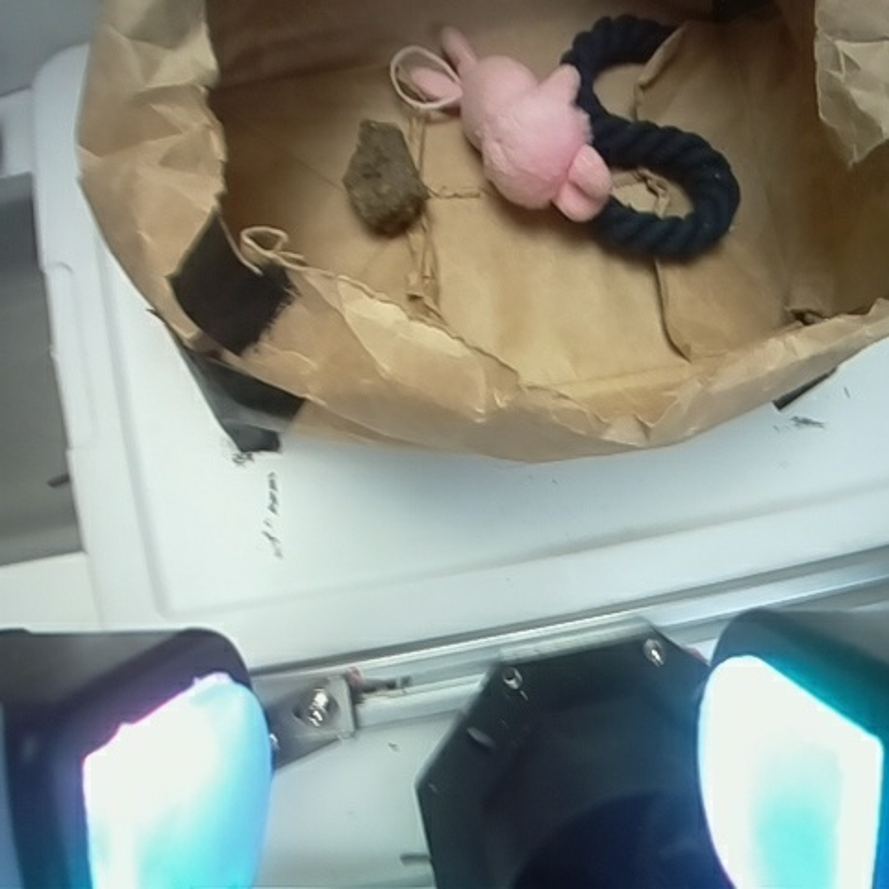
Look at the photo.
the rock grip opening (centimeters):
2.9
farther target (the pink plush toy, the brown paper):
brown paper
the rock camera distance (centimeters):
24.0
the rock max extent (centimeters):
4.2
